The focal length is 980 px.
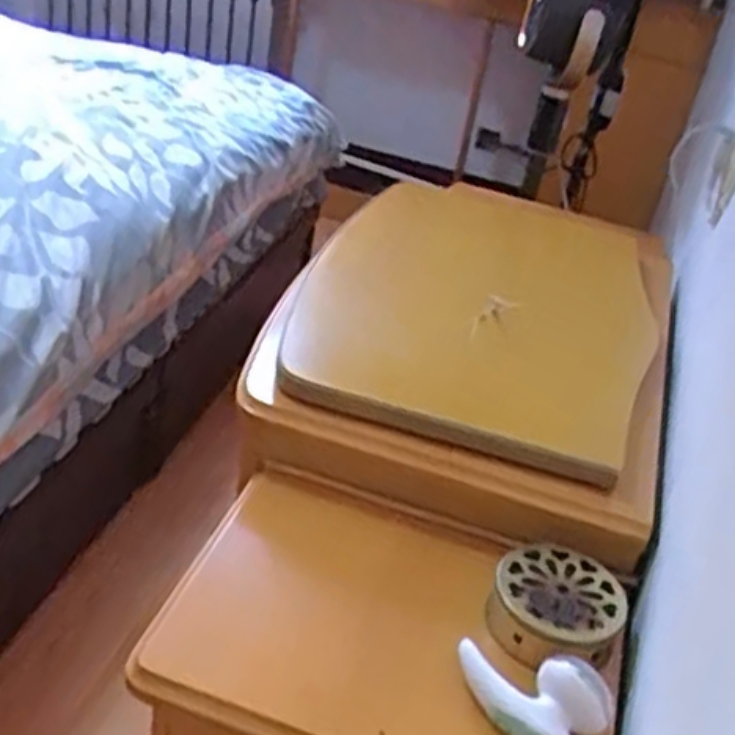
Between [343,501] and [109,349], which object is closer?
[343,501]

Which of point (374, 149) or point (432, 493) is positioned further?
point (374, 149)

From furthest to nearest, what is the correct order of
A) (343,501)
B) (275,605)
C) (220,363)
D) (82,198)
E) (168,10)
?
(168,10) → (220,363) → (82,198) → (343,501) → (275,605)

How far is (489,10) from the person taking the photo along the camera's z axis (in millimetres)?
2244

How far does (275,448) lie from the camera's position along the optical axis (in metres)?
1.22

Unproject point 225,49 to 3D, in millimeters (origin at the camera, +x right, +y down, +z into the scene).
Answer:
(-368, -824, 2527)

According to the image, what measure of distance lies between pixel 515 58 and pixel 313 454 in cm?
125.5

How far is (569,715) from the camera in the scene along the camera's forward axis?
93.0cm

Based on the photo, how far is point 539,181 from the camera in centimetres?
253.2

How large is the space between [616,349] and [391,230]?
453 mm

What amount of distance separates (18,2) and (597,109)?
153.7 centimetres

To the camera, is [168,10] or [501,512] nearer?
[501,512]

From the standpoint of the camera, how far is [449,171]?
104.61 inches

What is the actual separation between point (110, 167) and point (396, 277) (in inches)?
20.13

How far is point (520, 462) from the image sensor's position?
3.757 ft

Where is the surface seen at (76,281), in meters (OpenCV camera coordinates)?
(-0.417, -0.122, 1.402)

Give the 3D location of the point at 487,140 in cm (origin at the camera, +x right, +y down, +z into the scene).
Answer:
(34.4, -64.9, 280.0)

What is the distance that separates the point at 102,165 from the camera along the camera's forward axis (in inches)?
63.69

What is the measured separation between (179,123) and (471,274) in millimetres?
664

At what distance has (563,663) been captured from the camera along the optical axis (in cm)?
95.5

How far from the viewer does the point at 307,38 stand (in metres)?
2.78

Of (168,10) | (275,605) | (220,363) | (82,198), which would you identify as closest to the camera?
(275,605)

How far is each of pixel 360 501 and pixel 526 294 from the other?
45.7 cm
